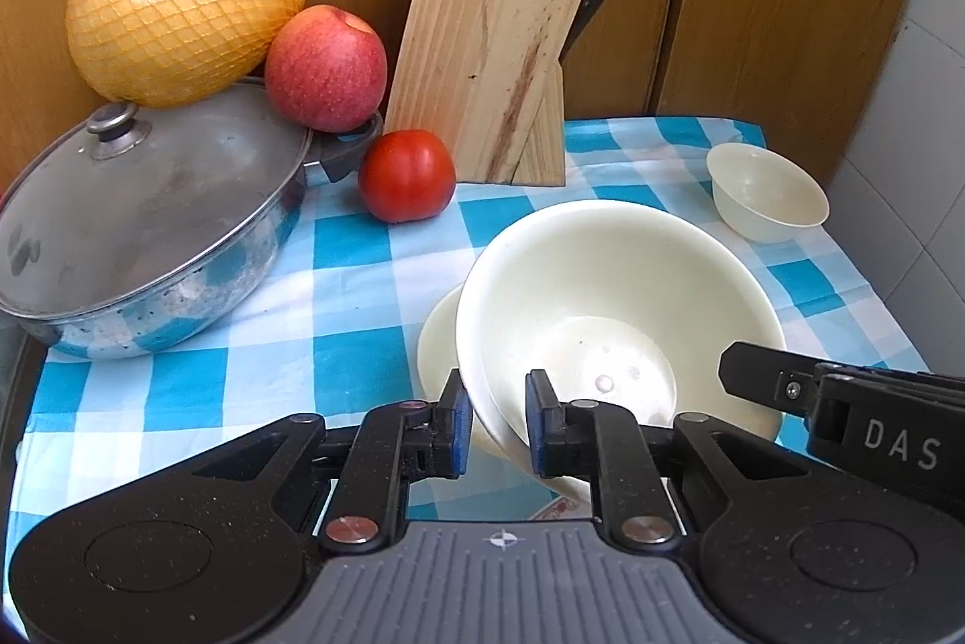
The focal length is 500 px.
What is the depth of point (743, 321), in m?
0.169
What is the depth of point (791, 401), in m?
0.124
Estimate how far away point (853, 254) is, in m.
0.640
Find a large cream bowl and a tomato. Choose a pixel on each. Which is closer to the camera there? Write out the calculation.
Large cream bowl: pixel (611, 296), depth ≈ 19.3 cm
Tomato: pixel (407, 176), depth ≈ 33.1 cm
Comparison: 19.3 < 33.1
Answer: large cream bowl
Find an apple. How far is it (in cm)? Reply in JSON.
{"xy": [326, 68], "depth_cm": 26.5}
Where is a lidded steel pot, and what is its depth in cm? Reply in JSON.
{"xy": [141, 228], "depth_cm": 23.1}
